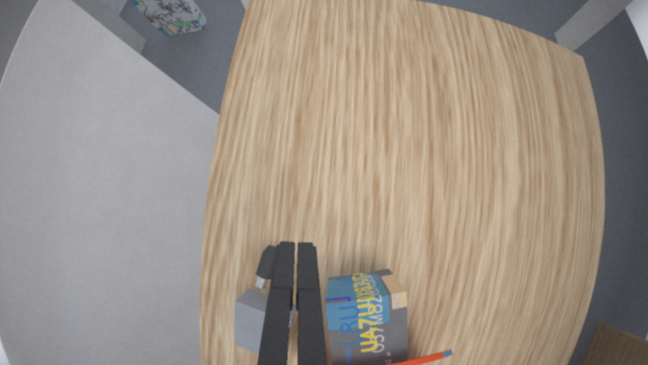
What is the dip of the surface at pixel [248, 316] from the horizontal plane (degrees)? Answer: 25°
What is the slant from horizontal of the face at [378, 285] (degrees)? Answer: 90°
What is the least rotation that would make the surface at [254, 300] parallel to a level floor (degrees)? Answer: 90°
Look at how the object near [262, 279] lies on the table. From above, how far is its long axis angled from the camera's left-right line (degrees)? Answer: 72°
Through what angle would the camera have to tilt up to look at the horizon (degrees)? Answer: 85°
